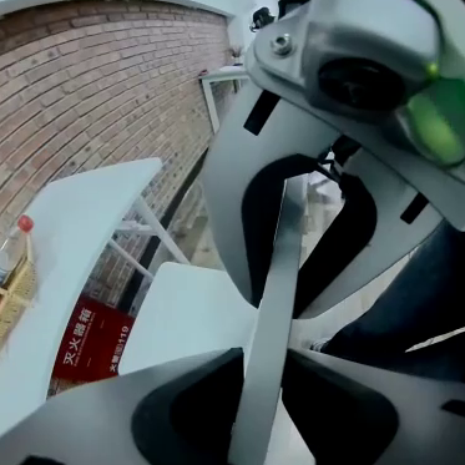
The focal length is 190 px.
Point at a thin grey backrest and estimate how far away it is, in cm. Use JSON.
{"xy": [276, 297], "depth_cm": 8.4}
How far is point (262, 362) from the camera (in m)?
0.067
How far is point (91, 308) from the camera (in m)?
0.557
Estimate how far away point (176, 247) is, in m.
0.656
